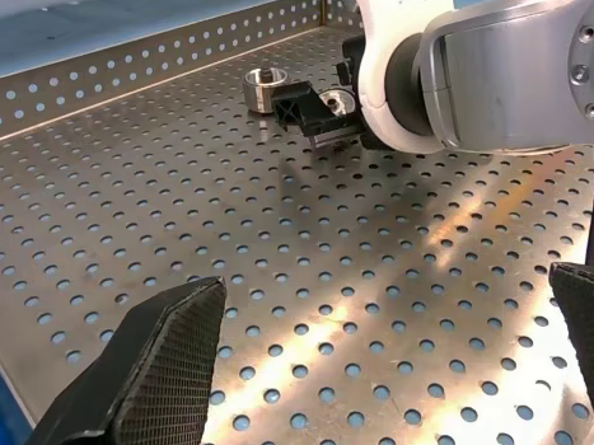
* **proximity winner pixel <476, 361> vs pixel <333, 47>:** Pixel <476, 361>
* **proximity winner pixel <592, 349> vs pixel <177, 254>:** Pixel <592, 349>
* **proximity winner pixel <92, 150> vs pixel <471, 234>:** Pixel <471, 234>
